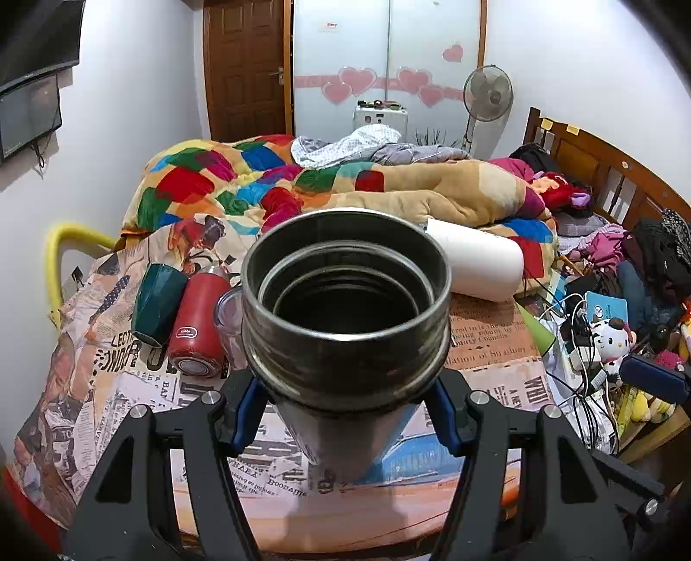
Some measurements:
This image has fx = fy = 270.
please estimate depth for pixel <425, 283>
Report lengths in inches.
Roughly 3.3 inches.
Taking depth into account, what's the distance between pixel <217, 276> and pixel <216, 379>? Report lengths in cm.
Roughly 11.7 centimeters.
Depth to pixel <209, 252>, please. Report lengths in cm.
Roughly 46.0 centimeters.
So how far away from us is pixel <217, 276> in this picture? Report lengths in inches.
Roughly 11.1 inches.
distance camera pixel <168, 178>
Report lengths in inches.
Roughly 23.5 inches.
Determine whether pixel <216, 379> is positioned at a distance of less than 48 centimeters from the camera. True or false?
True.
